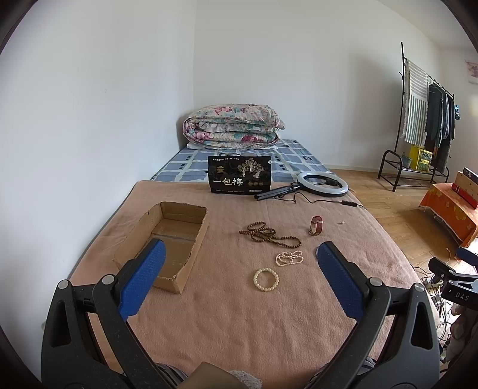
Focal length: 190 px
- To push the box at 167,239 off the nearer of the photo's left and right edges, which side of it do I poke, left or right?
= right
- If one sentence says the box at 167,239 is not left of centre and another says the box at 167,239 is not right of centre, which sentence is correct, the second or the first?
= the second
